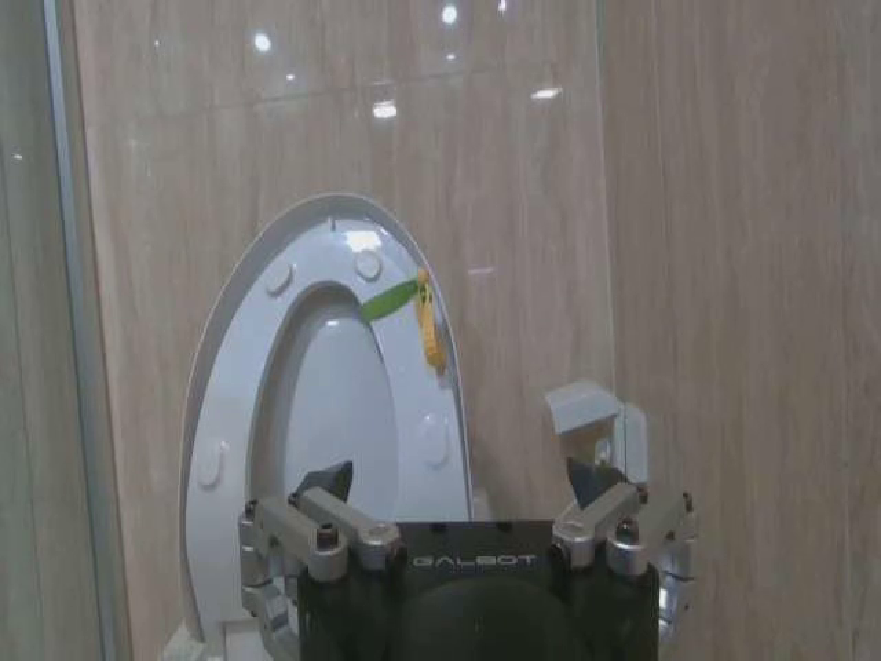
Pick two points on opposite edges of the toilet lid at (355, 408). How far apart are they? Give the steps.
Real size ≈ 38.4 cm
Opposite edges: (183, 428), (460, 397)
Size in pixels = √((460 - 183)² + (428 - 397)²) = 279 px
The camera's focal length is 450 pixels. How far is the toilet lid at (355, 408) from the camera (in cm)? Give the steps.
Depth = focal length × real size / size in pixels = 450 × 38.4 / 279 = 61.9 cm
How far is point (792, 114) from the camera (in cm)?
38.7
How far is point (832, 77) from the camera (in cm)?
34.5
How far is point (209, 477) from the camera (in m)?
0.576
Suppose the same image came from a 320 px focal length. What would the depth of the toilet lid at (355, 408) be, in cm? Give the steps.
Depth = focal length × real size / size in pixels = 320 × 38.4 / 279 = 44.0 cm
